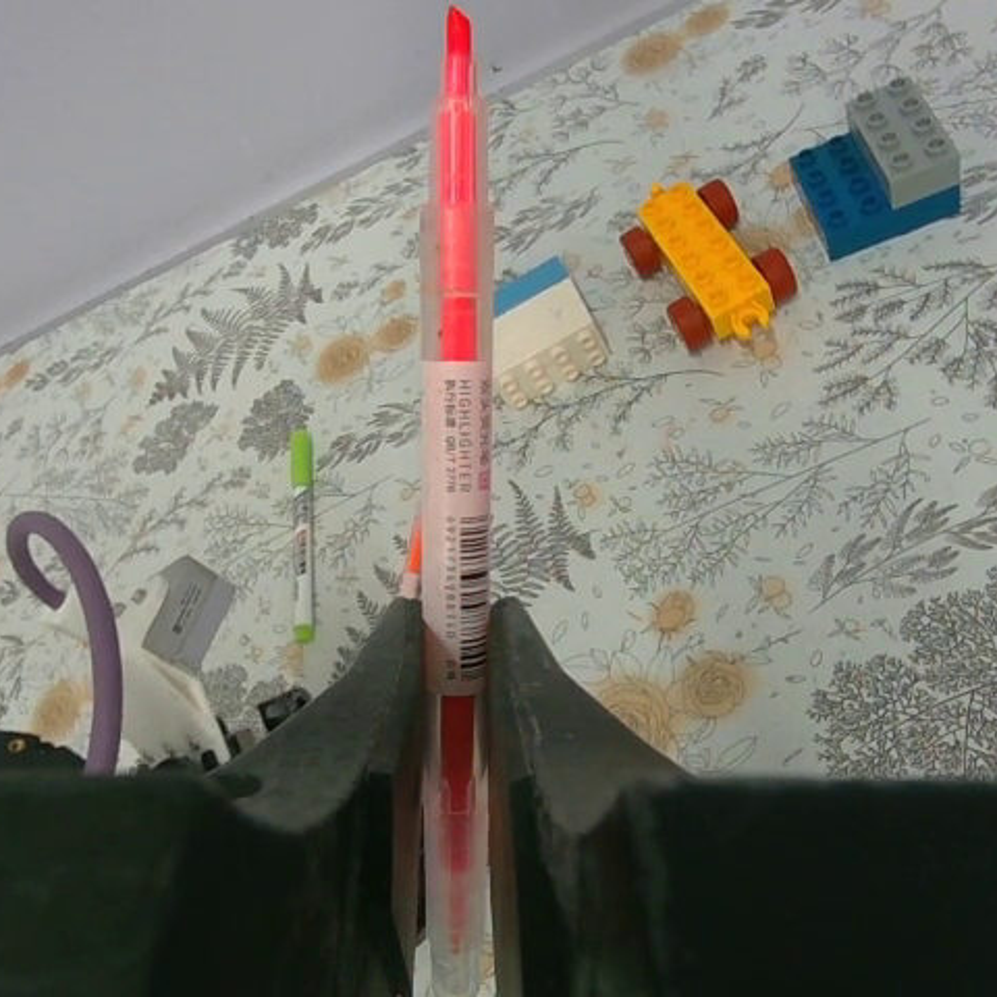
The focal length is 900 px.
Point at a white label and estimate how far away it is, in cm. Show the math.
Position in the image: (455, 383)
Edge pixels: (452, 692), (459, 362)
Apparent size = sqrt((459 - 452)**2 + (692 - 362)**2) = 330 px
True size ~ 4.7 cm
Depth = focal length * true size / apparent size = 900 * 4.7 / 330 = 12.8 cm
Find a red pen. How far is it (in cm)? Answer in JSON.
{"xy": [455, 217], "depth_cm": 11.9}
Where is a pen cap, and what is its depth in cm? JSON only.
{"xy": [302, 437], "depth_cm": 57.0}
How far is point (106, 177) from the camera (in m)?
0.70
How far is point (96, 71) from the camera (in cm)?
62.6
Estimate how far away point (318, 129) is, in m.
0.69
